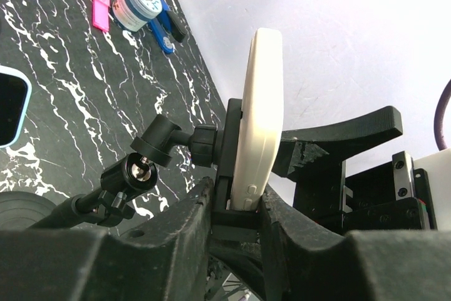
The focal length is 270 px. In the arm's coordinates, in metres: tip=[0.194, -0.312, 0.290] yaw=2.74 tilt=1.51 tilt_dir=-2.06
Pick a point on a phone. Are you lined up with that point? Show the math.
Phone: at (4, 86)
Going straight down, the gripper lands at: (20, 253)
Error right in the picture ≈ -0.094 m
Error up in the picture ≈ 0.100 m
Picture right, in the arm's axes = (cos(yaw), sin(yaw)) = (cos(2.74), sin(2.74)) = (-0.920, 0.391)
Picture up, in the arm's axes = (-sin(yaw), cos(yaw)) = (-0.391, -0.920)
Move = error right × picture right + error up × picture up = -0.094 × (-0.920, 0.391) + 0.100 × (-0.391, -0.920) = (0.047, -0.129) m
Target = tip + move = (0.194, -0.312) + (0.047, -0.129) = (0.241, -0.441) m
Length of the move = √(0.047² + (-0.129)²) = 0.137 m
Lined up (within 0.02 m)? 0.137 ≥ 0.02, so no
